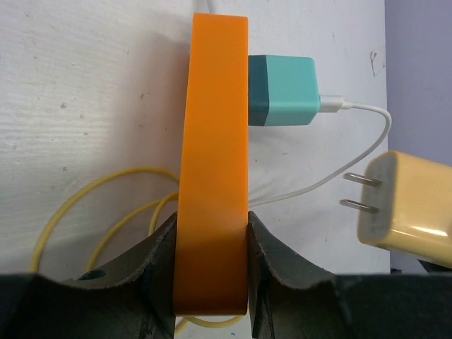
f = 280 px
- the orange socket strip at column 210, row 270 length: 15.1 cm
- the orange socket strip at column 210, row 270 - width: 3.0 cm
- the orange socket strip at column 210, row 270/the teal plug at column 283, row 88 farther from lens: the teal plug
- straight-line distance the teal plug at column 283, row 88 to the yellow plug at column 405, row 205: 9.3 cm
